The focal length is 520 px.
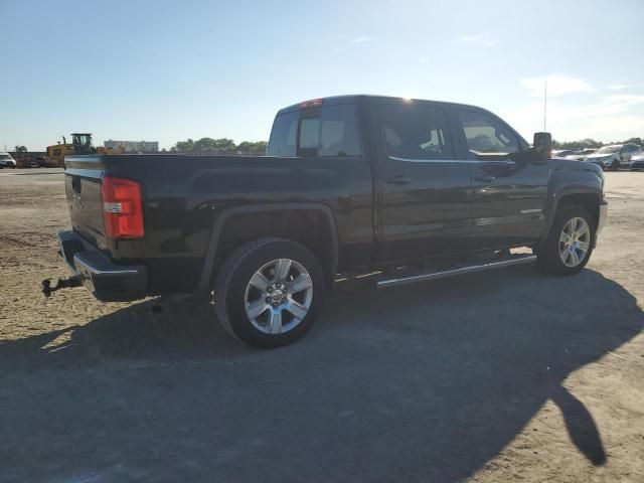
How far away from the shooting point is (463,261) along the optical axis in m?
5.39

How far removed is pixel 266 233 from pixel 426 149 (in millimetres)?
1827

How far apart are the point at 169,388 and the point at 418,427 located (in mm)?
1556

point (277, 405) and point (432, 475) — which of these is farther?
point (277, 405)

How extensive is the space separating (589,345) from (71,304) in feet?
14.9

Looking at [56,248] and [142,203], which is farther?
[56,248]

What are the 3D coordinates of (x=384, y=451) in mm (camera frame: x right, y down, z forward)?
(307, 1024, 2553)

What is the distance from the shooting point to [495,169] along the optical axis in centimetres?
530

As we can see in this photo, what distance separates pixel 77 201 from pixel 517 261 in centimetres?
433

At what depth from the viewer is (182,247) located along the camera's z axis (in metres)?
3.60

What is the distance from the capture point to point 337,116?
4.79 m

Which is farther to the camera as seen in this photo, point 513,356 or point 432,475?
point 513,356

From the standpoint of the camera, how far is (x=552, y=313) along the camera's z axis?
476cm

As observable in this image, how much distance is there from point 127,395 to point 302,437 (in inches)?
47.0

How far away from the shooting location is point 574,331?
427 cm

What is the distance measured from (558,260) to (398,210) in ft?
8.64

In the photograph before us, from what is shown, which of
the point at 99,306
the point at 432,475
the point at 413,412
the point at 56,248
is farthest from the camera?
the point at 56,248

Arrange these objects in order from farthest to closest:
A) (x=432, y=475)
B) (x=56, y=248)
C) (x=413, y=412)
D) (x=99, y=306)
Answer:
1. (x=56, y=248)
2. (x=99, y=306)
3. (x=413, y=412)
4. (x=432, y=475)

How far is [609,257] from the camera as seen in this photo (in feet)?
23.9

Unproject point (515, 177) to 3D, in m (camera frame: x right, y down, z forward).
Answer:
(2.04, -0.67, 5.51)

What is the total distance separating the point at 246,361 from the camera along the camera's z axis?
3.72 metres

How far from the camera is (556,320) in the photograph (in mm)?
4559

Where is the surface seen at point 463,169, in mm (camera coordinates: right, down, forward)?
(1358, -691, 5023)
